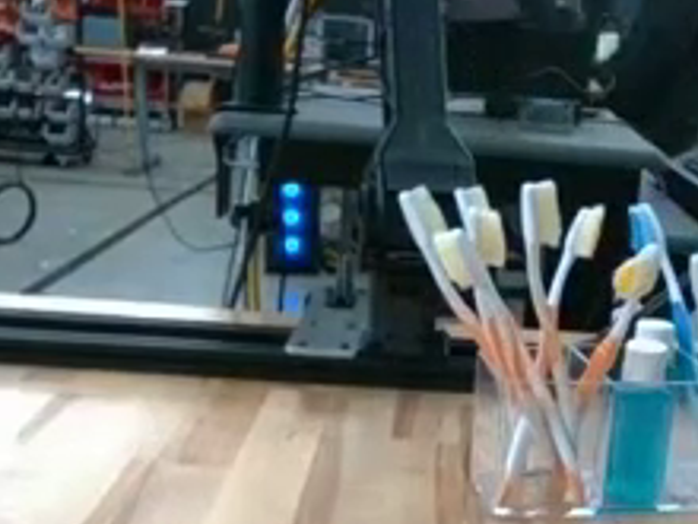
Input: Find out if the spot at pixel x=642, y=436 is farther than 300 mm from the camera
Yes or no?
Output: yes
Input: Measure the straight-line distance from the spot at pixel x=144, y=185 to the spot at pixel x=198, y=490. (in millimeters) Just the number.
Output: 3729
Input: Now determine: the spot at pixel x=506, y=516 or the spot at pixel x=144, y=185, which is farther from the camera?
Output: spot at pixel x=144, y=185
